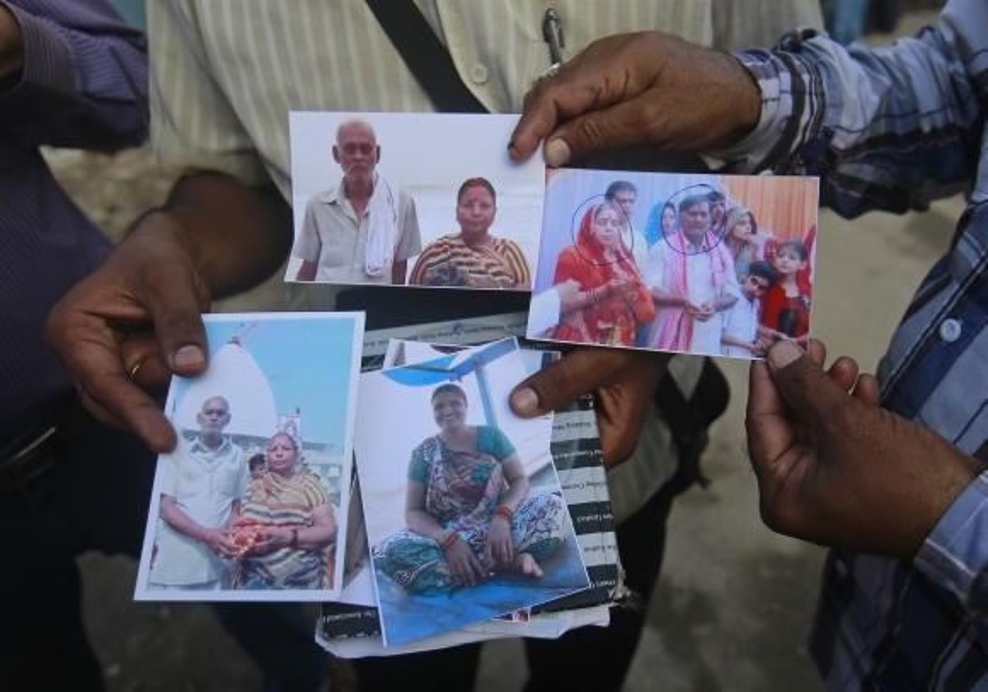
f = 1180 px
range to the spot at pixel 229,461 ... 63.2 centimetres
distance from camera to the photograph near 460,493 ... 63.5 centimetres
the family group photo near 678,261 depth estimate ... 65.1 centimetres
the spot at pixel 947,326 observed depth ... 64.6 centimetres
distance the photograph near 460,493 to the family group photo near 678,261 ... 17.4 centimetres
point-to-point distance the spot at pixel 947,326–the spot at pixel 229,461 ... 39.6 centimetres
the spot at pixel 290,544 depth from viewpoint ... 61.8 centimetres
